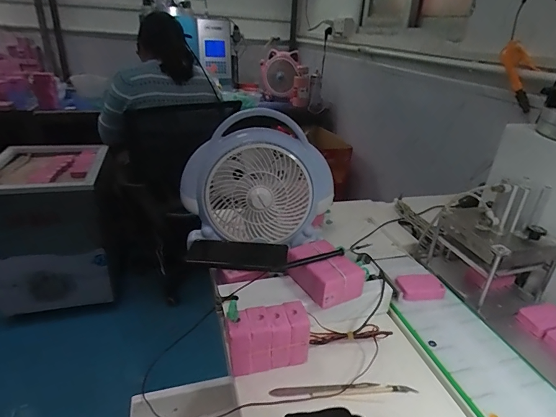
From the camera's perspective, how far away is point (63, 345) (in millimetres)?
1584

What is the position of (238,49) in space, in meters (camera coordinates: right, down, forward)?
(-0.237, -0.959, 2.286)

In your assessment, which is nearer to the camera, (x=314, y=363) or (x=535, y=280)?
(x=314, y=363)

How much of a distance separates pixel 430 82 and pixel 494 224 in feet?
3.047

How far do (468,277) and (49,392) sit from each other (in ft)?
5.691

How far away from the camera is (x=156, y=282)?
1.605 metres

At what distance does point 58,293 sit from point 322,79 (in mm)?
1658

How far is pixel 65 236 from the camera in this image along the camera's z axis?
141.8 centimetres

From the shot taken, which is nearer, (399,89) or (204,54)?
(399,89)

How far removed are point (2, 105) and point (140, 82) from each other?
928 millimetres

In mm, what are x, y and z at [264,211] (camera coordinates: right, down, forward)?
(-24, 5, 661)

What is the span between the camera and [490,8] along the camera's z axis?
3.606 ft

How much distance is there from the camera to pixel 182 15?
1978 mm

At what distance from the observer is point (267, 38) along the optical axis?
2402 mm

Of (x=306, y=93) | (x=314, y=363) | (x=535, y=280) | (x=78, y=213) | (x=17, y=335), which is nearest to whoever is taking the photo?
(x=314, y=363)

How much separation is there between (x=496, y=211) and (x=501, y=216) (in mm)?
12

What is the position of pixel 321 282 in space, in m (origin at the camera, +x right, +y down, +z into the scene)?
(0.058, 0.100, 0.498)

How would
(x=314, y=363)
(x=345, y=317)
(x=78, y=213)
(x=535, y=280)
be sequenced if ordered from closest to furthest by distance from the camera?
(x=314, y=363)
(x=345, y=317)
(x=535, y=280)
(x=78, y=213)

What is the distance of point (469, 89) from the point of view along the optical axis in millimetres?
1171

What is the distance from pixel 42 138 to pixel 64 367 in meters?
1.029

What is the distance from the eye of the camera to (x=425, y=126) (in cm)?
139.2

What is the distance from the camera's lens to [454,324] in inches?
21.60

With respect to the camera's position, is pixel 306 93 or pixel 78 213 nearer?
pixel 78 213
